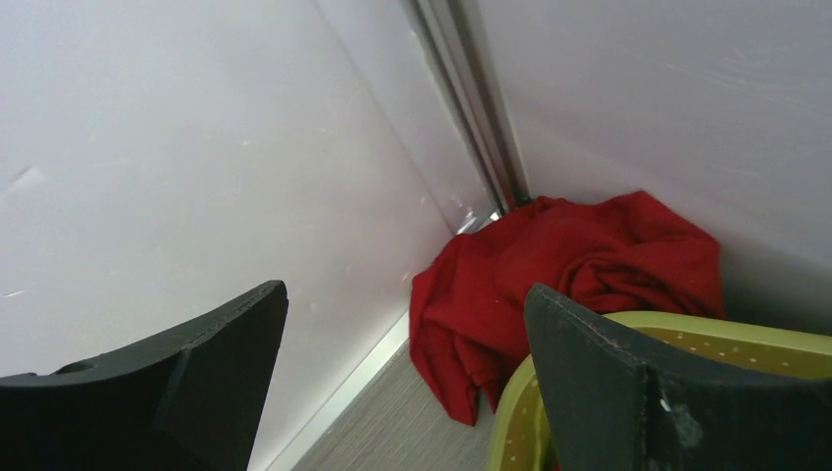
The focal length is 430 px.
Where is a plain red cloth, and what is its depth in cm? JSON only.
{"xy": [616, 252], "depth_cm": 26.3}
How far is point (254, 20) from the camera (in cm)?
20.0
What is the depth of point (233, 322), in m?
0.106
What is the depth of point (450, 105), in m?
0.319
